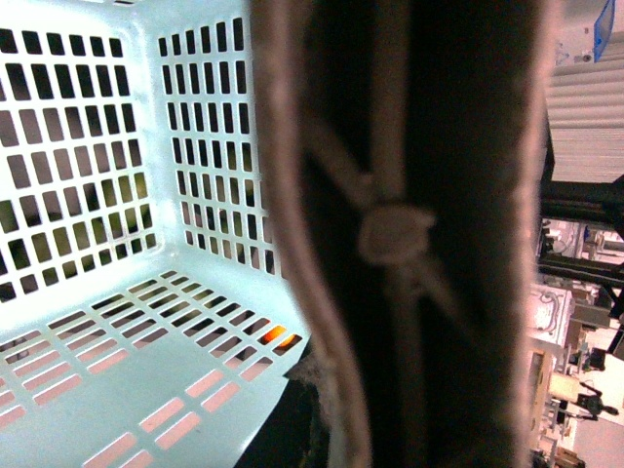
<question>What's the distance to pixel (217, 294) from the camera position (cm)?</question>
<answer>Close to 30.9 centimeters.</answer>
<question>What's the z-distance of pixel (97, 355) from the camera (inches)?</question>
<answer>I'd say 9.7 inches.</answer>
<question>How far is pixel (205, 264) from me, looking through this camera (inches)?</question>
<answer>Depth: 13.1 inches.</answer>
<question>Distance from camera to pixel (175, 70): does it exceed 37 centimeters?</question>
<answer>no</answer>
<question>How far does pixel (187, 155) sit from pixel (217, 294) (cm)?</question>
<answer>They're about 11.0 centimeters apart.</answer>
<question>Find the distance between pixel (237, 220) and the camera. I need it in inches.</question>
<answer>Roughly 11.8 inches from the viewpoint.</answer>
